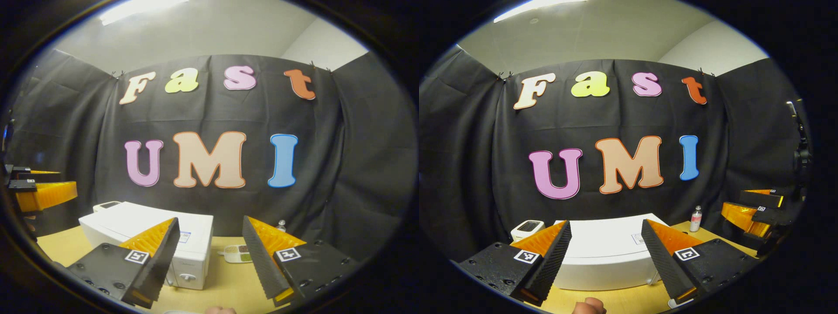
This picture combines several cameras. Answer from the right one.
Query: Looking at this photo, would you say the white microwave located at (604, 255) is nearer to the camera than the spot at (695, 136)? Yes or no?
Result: Yes.
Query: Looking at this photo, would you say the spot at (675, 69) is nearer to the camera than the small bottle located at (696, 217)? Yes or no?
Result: No.
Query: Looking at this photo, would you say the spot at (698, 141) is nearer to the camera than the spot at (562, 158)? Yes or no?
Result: No.
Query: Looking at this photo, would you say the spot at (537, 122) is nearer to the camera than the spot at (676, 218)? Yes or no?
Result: Yes.
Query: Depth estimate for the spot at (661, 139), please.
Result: 75.1 cm.
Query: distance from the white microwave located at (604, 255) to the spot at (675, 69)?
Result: 124.8 cm.
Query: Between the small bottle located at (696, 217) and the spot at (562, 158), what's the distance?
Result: 77.2 cm.
